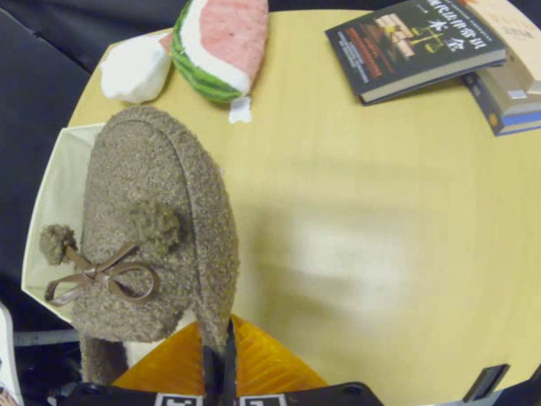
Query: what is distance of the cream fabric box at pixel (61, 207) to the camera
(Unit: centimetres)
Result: 34.3 centimetres
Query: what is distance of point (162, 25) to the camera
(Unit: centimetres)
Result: 63.9 centimetres
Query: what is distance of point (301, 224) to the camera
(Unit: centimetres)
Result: 37.9 centimetres
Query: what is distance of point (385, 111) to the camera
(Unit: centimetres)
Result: 40.2 centimetres
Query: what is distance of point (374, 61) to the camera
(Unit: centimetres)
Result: 36.5 centimetres
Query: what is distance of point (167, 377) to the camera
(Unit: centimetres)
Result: 8.0 centimetres
